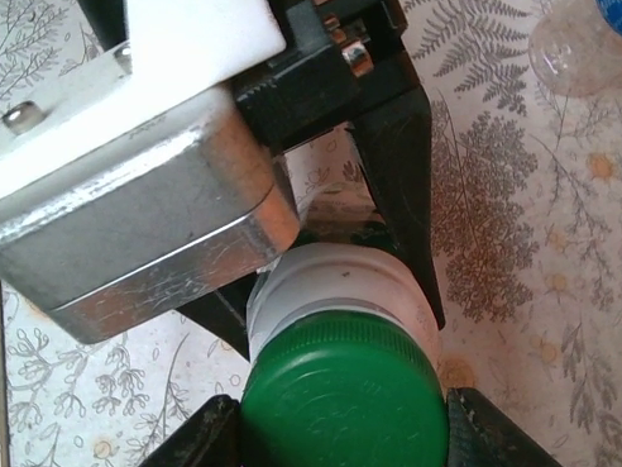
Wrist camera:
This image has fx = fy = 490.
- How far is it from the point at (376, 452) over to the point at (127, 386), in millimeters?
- approx. 232 mm
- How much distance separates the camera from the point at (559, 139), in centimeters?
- approx. 34.2 cm
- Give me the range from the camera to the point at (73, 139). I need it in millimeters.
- approx. 68 mm
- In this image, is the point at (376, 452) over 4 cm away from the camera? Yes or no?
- yes
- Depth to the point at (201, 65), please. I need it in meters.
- approx. 0.065 m
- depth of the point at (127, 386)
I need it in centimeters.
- approx. 28.1 cm
